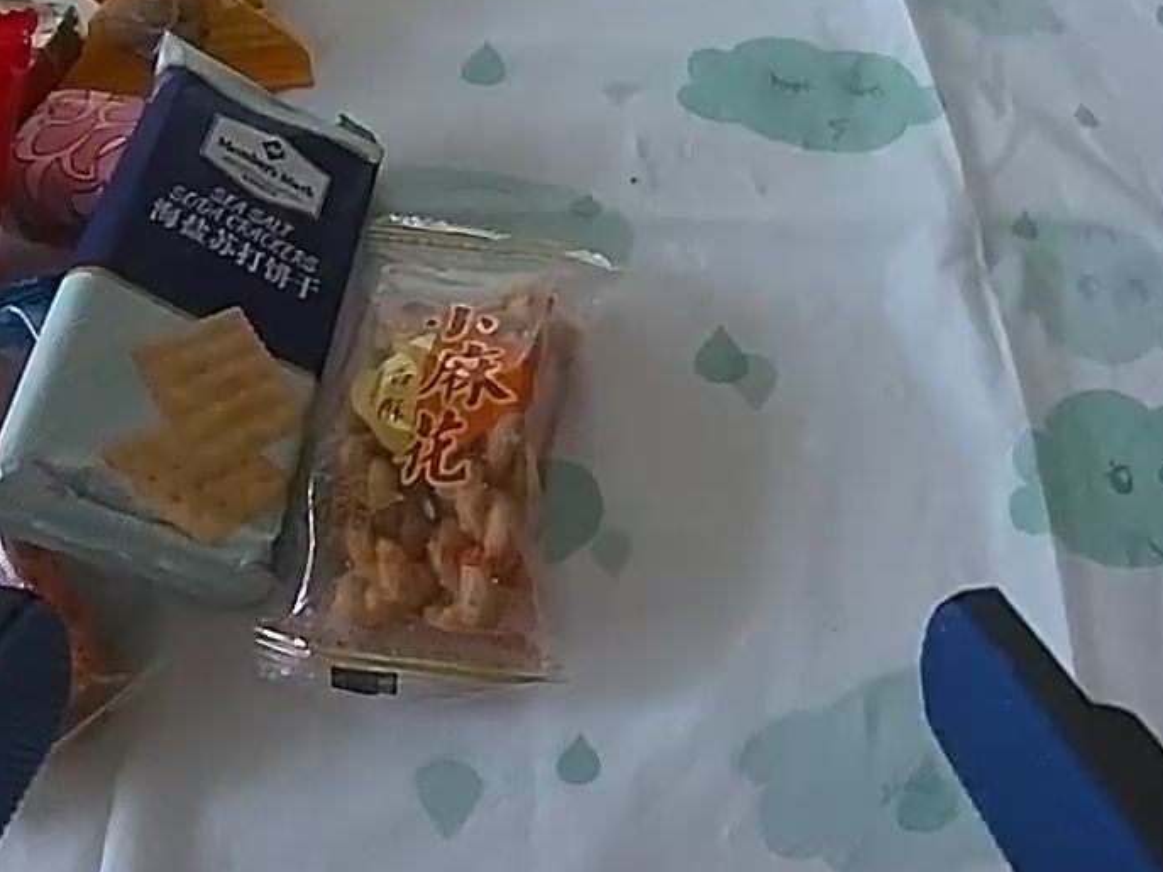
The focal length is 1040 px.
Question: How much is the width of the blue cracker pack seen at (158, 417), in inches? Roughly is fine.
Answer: About 2 inches.

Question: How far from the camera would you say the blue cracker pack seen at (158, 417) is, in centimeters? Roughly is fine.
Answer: It's 18 centimeters away.

